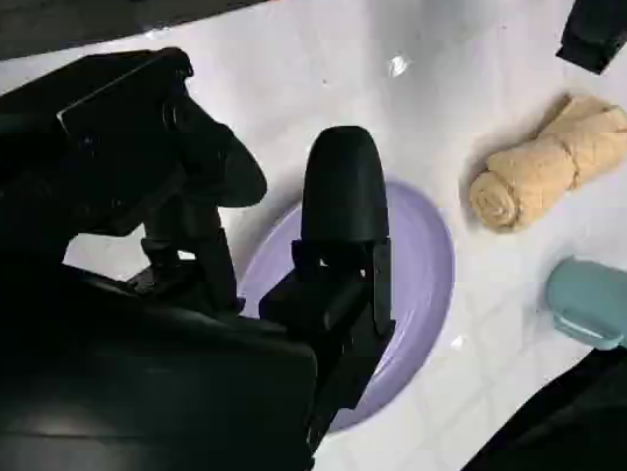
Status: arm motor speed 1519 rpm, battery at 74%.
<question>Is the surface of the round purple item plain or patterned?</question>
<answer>Plain and smooth</answer>
<question>What's the depth to the plate located at [423, 271]? In centimeters, please.</question>
<answer>The camera is separated from the plate located at [423, 271] by 36.7 centimeters.</answer>
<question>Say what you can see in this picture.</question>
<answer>A black gripper is over a purple plate on a white surface, with a rolled tan towel and a teal mug off to the right.</answer>
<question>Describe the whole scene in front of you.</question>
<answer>My black gripper fills much of the left and centre of the view, partly covering a purple plate on a shiny white surface. To the right are a rolled-up tan cloth and, below it, a teal mug. Other dark objects show at the edges of the picture.</answer>
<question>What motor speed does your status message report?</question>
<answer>My arm motor speed is reported as 1519 rpm.</answer>
<question>ok so point [206, 124] and point [262, 49], which one is further away from the camera in this shot</question>
<answer>For point [206, 124] versus point [262, 49], the deeper object is point [262, 49].</answer>
<question>Would you say point [387, 378] is behind point [615, 33], depth-wise, from the camera's view?</question>
<answer>yep</answer>
